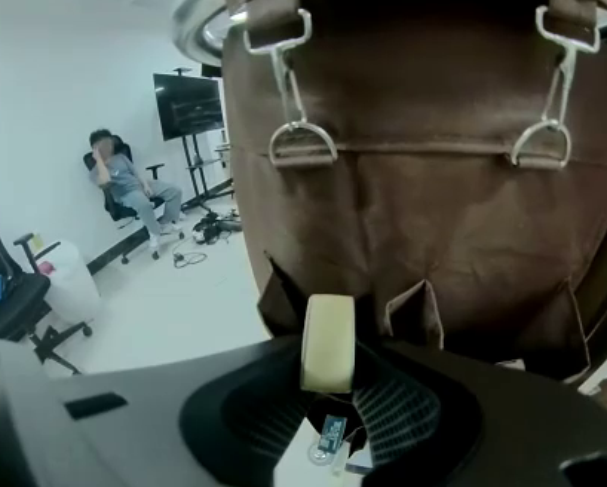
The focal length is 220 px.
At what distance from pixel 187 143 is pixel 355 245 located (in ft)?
11.786

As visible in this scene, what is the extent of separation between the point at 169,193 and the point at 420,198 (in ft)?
9.054

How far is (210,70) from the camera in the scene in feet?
0.529

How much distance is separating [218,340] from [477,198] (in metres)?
1.586

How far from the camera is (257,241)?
0.611 ft

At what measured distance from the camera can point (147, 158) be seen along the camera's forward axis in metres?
2.457

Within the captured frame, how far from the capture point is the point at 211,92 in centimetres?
288.4

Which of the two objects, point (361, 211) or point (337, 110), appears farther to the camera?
point (361, 211)

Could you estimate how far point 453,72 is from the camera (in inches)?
2.48

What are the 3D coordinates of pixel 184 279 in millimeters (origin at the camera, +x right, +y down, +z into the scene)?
(-1058, 331, 1908)

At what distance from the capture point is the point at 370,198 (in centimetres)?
11.3

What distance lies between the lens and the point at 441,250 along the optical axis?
0.114 m

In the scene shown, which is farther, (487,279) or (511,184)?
(487,279)

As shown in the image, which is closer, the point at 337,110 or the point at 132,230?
the point at 337,110

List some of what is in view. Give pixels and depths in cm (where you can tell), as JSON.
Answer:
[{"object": "small cream block", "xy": [330, 343]}, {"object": "brown cart bag", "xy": [423, 192], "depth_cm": 9.9}]

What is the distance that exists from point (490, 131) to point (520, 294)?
11.9cm

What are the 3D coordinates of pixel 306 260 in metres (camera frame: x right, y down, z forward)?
(0.002, 0.012, 0.154)

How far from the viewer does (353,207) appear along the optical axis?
0.392 ft
